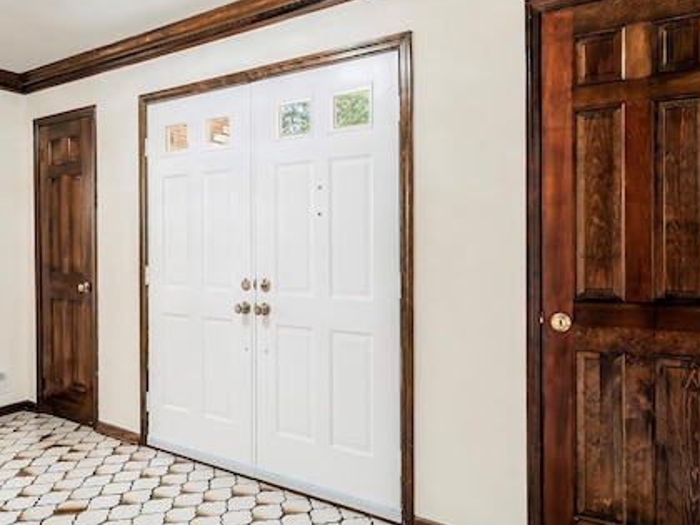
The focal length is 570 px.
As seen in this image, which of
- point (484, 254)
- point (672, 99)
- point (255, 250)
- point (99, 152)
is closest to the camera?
point (672, 99)

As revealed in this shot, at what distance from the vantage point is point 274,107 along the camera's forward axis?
2.96 meters

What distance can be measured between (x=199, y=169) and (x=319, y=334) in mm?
1230

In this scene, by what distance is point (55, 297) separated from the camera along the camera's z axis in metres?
4.09

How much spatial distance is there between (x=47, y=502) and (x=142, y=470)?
52 centimetres

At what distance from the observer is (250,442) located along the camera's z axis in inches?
122

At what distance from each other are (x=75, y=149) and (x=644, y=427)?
12.3 ft

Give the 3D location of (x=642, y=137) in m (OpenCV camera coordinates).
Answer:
(1.02, -0.44, 2.04)

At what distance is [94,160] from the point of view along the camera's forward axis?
12.4 ft

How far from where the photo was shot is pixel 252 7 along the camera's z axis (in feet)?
9.54

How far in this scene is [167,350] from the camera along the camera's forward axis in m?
3.46

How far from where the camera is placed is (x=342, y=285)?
2.76 meters

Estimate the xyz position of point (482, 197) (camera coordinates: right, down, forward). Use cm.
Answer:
(54, -27, 235)

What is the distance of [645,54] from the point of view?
6.64 feet

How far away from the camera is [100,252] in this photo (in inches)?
148

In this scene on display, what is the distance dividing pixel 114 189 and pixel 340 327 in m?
1.94

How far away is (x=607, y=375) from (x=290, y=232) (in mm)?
1564

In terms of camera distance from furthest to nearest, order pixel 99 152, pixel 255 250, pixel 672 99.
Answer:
pixel 99 152
pixel 255 250
pixel 672 99

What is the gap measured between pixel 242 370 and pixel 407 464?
1.08 metres

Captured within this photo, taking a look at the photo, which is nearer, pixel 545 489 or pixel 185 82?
pixel 545 489

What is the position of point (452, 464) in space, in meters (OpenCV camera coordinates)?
(0.43, 0.85, 2.45)

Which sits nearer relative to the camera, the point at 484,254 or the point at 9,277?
the point at 484,254

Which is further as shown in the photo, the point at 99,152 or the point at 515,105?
the point at 99,152
